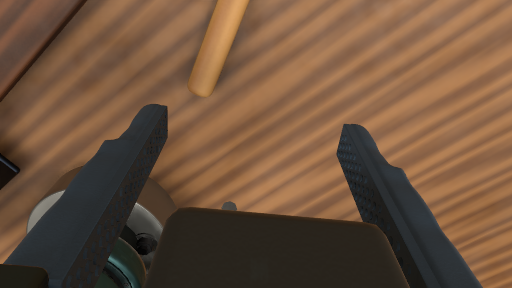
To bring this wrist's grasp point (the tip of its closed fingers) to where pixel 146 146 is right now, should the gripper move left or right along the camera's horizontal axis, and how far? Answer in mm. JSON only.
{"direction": "left", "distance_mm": 40}

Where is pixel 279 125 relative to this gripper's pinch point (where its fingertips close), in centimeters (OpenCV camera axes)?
(2.4, -1.2, 18.6)

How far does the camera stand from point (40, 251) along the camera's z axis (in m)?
0.080

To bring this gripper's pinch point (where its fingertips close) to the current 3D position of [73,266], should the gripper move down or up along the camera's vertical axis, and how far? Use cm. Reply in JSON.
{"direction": "down", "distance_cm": 3.4}

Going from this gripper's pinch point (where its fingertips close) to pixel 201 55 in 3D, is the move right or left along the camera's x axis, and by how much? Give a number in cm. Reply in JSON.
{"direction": "left", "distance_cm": 4.5}

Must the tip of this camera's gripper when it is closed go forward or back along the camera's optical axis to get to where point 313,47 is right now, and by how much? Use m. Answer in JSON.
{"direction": "forward", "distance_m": 0.150}

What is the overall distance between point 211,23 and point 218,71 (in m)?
0.040

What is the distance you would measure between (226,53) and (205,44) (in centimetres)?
1.9

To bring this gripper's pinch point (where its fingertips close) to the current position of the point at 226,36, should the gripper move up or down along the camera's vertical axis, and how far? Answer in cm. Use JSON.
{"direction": "up", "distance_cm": 8.1}

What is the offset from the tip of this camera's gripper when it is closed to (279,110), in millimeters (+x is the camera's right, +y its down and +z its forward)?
(23, -26, 178)

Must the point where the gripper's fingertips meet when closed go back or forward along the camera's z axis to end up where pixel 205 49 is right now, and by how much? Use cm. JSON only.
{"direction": "forward", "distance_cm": 12.8}

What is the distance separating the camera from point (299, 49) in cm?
31.9

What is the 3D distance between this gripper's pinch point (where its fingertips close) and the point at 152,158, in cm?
5.0

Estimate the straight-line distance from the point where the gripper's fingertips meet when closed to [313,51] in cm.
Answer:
17.8

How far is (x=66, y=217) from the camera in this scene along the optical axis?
0.090 metres

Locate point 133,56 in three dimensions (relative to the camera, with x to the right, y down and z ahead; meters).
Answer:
(-0.111, -0.079, 0.323)

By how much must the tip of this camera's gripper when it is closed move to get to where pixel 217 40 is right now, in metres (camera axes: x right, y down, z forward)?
(-0.031, -0.078, 0.124)

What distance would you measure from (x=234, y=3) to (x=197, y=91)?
0.080 metres

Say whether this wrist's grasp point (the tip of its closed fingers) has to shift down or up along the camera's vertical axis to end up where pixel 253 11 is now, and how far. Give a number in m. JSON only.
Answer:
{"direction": "up", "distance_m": 0.107}

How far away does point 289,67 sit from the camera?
0.327 metres
